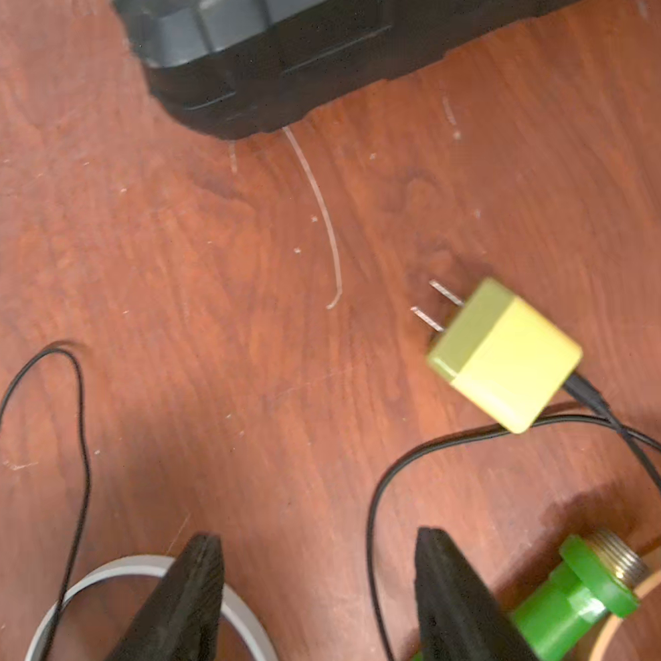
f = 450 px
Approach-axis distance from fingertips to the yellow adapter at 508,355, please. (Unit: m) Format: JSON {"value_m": 0.076}
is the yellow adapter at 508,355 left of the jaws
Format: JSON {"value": false}
